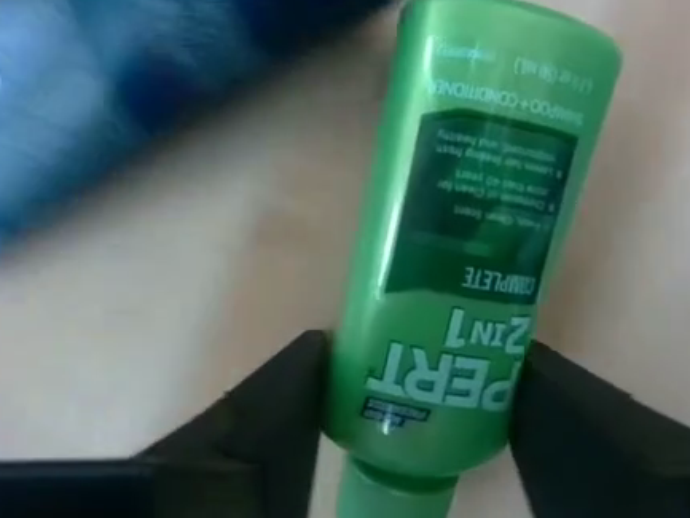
Query: Is the bright green bottle located at column 469, row 246 nearer to the point the photo was taken from than the surface at column 88, row 215? Yes or no?
Result: yes
Query: Is the surface at column 287, row 231 nearer to the point the photo was taken from than the surface at column 39, row 0? Yes or no?
Result: no
Query: For this image, determine the depth of the surface at column 247, row 354. No need to be exact.
Result: 10 cm
Query: Estimate depth: the cap located at column 394, row 507. No need to be exact.
Result: 9 cm
